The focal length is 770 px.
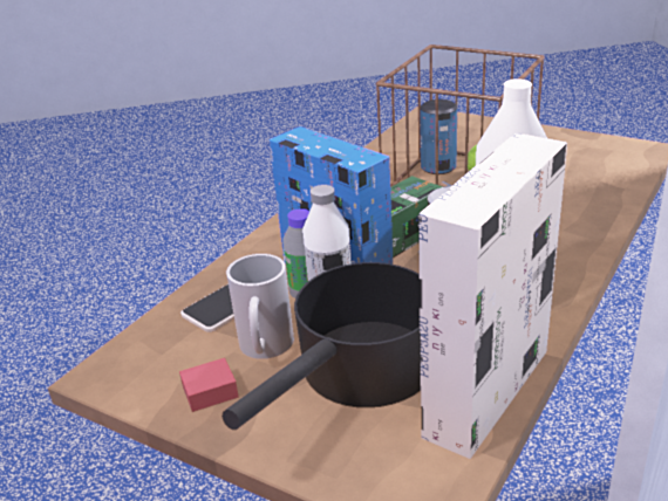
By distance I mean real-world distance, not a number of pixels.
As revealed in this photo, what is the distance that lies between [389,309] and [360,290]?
0.047 m

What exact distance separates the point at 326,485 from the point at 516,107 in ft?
1.537

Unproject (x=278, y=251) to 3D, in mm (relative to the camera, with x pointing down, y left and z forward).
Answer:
(1, 87, 1203)

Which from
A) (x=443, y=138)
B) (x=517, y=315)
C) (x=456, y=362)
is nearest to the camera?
(x=456, y=362)

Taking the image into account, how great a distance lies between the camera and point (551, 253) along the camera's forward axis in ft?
2.808

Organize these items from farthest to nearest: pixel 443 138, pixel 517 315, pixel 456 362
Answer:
pixel 443 138, pixel 517 315, pixel 456 362

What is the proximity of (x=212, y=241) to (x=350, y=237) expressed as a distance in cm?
188.1

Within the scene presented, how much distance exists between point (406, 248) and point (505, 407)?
1.214 ft

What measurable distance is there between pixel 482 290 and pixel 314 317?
318mm

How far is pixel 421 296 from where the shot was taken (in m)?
0.738

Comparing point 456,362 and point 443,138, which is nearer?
point 456,362

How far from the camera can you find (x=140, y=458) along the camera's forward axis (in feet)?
6.333

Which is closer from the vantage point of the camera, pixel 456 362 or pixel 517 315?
pixel 456 362

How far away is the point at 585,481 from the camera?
1.759 meters

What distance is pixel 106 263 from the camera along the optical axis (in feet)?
9.053

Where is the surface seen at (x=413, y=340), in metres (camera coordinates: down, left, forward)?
(0.100, -0.088, 0.851)

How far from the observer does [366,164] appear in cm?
97.5

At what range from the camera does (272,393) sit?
75.3cm

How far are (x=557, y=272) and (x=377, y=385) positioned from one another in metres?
0.378

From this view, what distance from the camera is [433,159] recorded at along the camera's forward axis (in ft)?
4.526

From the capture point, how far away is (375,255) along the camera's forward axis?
1.041m

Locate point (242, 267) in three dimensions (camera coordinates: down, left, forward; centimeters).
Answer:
(2.2, 11.6, 97.7)
